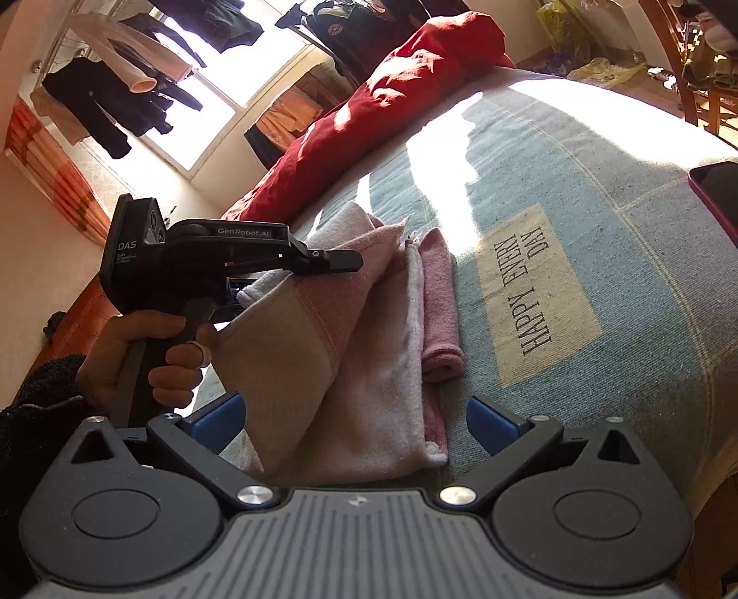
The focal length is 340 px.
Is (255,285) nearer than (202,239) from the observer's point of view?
No

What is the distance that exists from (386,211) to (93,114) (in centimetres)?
199.1

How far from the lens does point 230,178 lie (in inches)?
102.60

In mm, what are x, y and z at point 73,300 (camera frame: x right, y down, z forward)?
(-1531, -95, 1394)

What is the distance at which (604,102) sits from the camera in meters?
0.30

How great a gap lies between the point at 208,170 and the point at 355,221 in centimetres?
283.7

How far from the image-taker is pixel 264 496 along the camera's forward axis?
58 mm

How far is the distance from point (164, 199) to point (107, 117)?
1.01m

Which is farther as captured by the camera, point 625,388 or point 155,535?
point 625,388

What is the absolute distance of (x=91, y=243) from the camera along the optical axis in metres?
1.62

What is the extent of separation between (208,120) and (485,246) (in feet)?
9.32

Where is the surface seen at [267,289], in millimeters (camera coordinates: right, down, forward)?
(-68, -21, 257)

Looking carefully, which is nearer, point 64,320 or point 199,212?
point 64,320

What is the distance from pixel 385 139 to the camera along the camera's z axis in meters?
0.77

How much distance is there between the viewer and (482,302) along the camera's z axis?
266 mm

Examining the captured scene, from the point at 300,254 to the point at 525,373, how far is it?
0.568 ft

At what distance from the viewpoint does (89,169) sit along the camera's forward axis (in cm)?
179.4

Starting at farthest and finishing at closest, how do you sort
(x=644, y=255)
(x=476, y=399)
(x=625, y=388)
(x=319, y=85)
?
(x=319, y=85) → (x=644, y=255) → (x=625, y=388) → (x=476, y=399)

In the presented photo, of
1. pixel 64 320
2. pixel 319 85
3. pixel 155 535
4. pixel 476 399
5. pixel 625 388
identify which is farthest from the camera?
pixel 319 85

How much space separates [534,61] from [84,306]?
307.1cm

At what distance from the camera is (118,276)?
0.638ft

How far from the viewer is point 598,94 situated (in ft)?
1.04

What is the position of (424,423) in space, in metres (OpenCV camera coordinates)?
(0.042, 0.067, 0.208)
